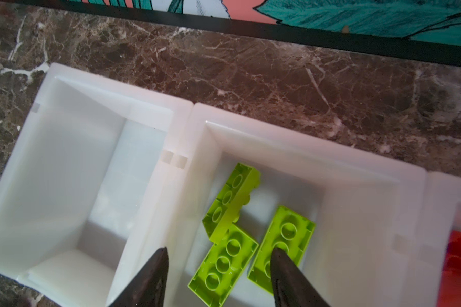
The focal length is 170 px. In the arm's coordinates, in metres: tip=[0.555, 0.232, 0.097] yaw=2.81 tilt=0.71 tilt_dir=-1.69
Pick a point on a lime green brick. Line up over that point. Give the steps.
Lime green brick: pixel (228, 257)
Going straight down, the gripper lands at: (229, 236)
Error right in the picture ≈ -0.001 m
Error up in the picture ≈ -0.016 m
Picture right, in the arm's axes = (cos(yaw), sin(yaw)) = (cos(2.81), sin(2.81)) = (-0.946, 0.326)
Picture up, in the arm's axes = (-sin(yaw), cos(yaw)) = (-0.326, -0.946)
Move = error right · picture right + error up · picture up = -0.001 · (-0.946, 0.326) + (-0.016) · (-0.326, -0.946) = (0.006, 0.015) m
New position = tip + move = (0.555, 0.232) + (0.006, 0.015) = (0.561, 0.247) m
Distance to move = √(0.006² + 0.015²) = 0.016 m
Lined up before moving (within 0.02 m)? 0.016 < 0.02, so yes
